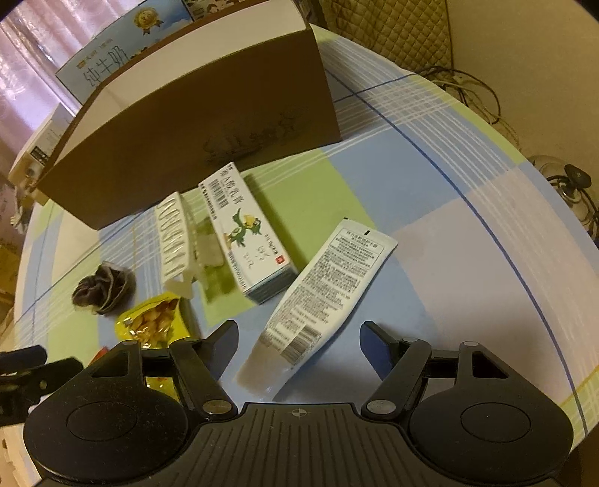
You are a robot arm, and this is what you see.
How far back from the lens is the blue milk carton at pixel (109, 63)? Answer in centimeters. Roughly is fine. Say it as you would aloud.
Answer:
thirty-four centimetres
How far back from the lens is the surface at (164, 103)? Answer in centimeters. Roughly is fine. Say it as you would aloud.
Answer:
eighteen centimetres
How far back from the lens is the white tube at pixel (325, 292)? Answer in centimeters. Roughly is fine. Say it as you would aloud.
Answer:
eighteen centimetres
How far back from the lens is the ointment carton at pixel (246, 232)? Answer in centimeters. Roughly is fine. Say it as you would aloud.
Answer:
twenty centimetres
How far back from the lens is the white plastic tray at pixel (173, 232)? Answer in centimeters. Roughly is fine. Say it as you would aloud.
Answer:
twenty centimetres
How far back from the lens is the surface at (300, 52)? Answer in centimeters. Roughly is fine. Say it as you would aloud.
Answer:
sixteen centimetres
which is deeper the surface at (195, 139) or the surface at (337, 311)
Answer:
the surface at (195, 139)
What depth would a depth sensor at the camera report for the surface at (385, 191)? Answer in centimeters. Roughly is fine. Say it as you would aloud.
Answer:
twenty-one centimetres
